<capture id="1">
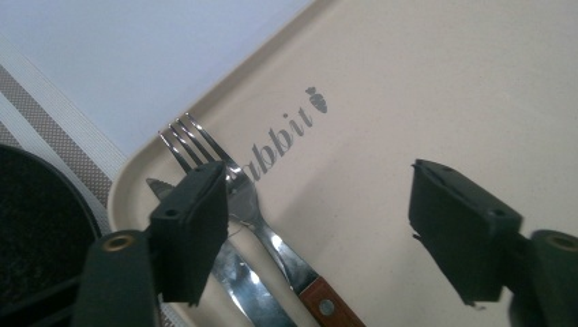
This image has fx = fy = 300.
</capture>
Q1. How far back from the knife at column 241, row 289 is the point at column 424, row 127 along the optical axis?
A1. 30 mm.

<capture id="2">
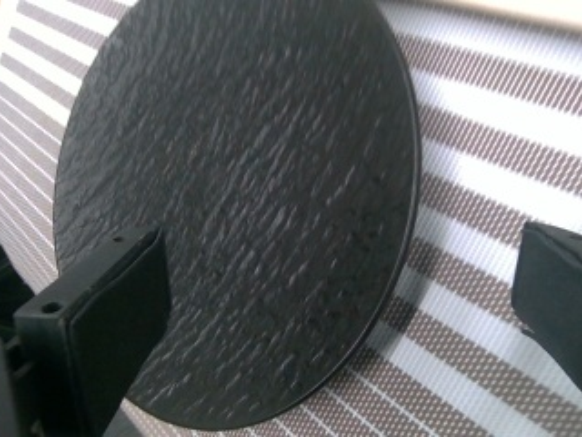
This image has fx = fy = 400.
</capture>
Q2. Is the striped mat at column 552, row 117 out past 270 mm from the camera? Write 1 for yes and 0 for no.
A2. 0

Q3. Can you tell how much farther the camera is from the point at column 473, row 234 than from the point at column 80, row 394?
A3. 71 mm.

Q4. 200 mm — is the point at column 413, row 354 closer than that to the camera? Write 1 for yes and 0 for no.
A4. 1

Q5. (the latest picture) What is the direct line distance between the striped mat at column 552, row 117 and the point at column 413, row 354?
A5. 92 mm.

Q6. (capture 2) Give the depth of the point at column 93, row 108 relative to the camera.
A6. 223 mm.

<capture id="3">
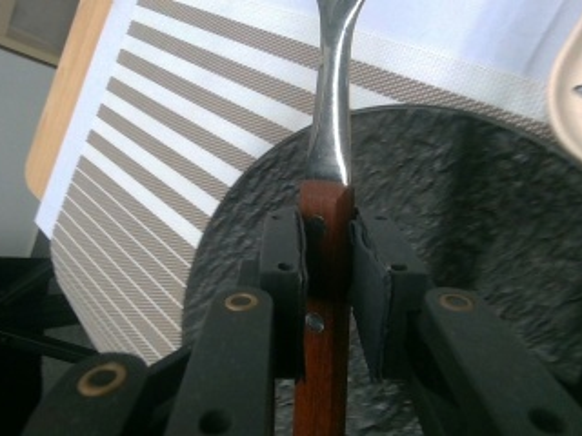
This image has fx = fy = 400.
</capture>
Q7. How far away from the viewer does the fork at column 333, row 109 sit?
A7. 91 mm.

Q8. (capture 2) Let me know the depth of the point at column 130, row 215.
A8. 211 mm.

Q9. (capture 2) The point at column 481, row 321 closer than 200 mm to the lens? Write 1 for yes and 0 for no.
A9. 1

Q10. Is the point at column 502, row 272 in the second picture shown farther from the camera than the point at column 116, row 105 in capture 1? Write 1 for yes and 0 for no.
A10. 0

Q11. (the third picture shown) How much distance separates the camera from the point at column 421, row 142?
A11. 159 mm.

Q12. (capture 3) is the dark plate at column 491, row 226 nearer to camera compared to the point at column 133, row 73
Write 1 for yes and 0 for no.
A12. 1

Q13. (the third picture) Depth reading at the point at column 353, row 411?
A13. 175 mm.

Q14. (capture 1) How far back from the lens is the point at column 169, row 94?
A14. 189 mm.

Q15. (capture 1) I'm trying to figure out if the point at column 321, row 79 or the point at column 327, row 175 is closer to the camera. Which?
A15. The point at column 327, row 175.

